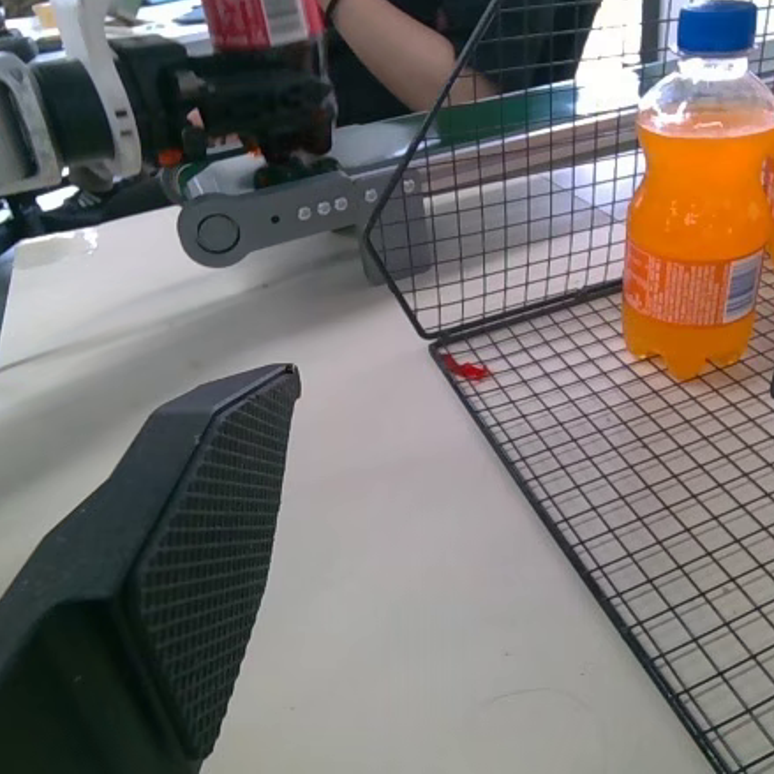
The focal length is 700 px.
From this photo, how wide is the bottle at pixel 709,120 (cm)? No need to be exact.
5 cm
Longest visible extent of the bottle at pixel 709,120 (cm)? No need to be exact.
16 cm
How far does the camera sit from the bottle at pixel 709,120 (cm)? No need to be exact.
27 cm
